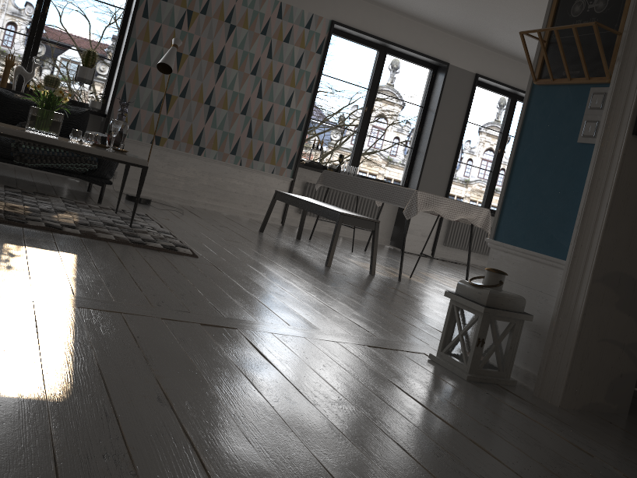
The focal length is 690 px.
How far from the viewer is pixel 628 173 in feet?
9.35

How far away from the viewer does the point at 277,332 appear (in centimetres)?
299

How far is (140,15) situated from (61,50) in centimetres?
3099

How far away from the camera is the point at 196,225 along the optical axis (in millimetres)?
6270

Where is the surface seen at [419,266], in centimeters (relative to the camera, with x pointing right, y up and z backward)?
(112, -30, -767)

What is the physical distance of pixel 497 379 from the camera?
9.98ft

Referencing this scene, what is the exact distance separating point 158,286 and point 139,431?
1689 millimetres

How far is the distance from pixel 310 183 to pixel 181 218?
2701 mm

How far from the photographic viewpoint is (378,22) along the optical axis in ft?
28.3

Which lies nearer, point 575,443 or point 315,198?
point 575,443

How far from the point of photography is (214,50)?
784cm

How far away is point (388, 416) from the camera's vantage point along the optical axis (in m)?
2.26

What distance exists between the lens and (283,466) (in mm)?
1688

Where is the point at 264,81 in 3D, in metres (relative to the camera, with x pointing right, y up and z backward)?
(-0.65, 1.89, -8.16)

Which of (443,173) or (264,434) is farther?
(443,173)

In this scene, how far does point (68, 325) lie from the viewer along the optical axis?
7.76 ft

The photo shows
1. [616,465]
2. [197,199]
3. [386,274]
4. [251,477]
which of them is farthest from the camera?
[197,199]

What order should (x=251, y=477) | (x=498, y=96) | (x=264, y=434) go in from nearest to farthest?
(x=251, y=477) < (x=264, y=434) < (x=498, y=96)

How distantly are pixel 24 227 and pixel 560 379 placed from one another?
9.70ft

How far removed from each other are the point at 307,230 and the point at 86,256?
5.23 meters

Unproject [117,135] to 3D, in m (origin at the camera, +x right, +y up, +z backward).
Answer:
(-1.54, 0.79, -5.24)

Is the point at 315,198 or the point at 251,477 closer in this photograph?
the point at 251,477

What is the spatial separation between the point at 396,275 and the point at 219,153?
9.72ft
